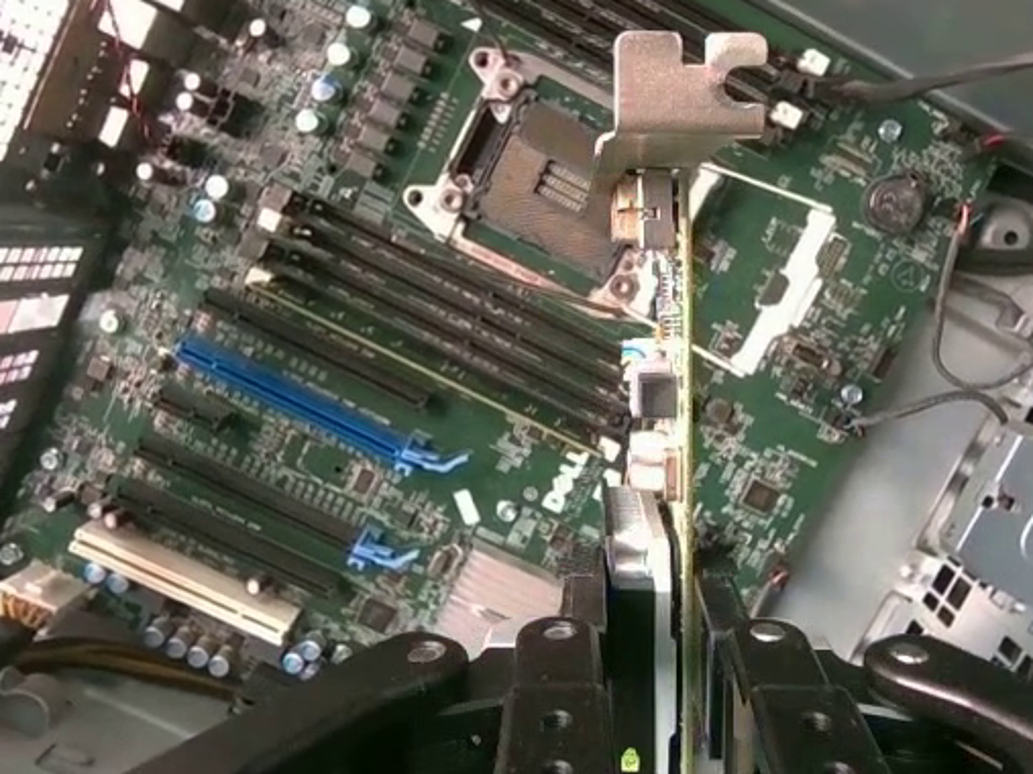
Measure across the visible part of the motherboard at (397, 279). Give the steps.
Real size ≈ 28.8 cm
Opposite edges: (128, 204), (864, 409)
Apparent size = √((864 - 128)² + (409 - 204)²) = 764 px
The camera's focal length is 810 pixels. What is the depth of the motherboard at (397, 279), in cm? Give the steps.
Distance = focal length · real size / apparent size = 810 · 28.8 / 764 = 30.5 cm
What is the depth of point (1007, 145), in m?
0.301
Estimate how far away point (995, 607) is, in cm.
28.6
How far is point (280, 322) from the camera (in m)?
0.293
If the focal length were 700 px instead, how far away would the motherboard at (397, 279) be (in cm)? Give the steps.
Distance = focal length · real size / apparent size = 700 · 28.8 / 764 = 26.4 cm
